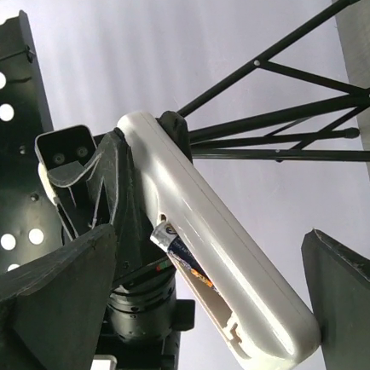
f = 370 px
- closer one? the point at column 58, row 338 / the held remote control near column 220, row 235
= point at column 58, row 338
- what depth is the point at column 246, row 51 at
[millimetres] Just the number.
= 687
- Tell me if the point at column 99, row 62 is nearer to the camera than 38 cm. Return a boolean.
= False
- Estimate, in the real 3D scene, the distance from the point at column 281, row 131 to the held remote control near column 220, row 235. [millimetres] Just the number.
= 451
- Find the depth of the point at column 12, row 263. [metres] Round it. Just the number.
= 0.53
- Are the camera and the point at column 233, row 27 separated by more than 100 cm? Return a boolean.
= False
